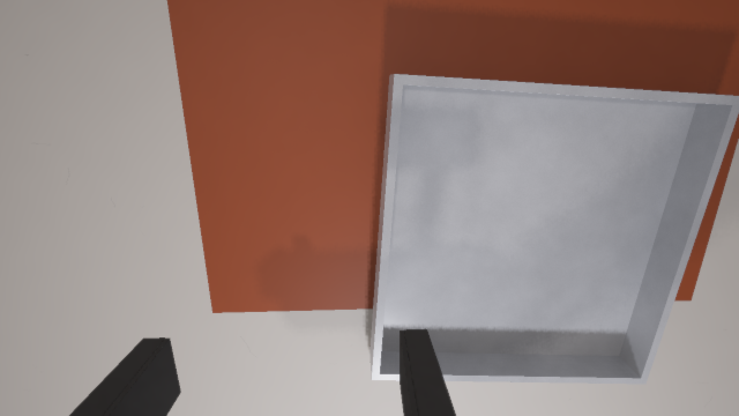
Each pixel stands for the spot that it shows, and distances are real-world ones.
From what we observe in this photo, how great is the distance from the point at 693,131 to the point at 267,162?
0.956 ft

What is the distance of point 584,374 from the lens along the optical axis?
0.298 meters

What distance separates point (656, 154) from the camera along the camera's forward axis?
0.270 m

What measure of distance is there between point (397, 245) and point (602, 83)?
0.577 feet

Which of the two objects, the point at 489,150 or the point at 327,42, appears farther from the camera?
the point at 489,150

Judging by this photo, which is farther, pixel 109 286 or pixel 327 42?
pixel 109 286

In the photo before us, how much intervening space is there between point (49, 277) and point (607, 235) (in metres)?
0.415

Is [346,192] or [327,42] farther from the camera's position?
[346,192]

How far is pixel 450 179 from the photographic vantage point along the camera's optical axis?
0.882 ft

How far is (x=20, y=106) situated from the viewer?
24.5 cm

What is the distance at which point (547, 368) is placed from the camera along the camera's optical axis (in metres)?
0.303

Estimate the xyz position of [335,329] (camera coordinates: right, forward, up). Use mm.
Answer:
(-27, 306, -97)

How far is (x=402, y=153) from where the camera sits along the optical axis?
0.262m

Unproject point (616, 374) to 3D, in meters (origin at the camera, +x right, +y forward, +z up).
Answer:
(0.192, 0.300, -0.130)

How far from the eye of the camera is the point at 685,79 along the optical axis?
0.258 metres

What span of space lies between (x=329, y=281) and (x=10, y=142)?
0.756 ft

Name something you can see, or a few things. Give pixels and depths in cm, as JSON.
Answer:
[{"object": "tray", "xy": [539, 224], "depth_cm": 28.2}]

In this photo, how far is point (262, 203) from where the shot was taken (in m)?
0.271
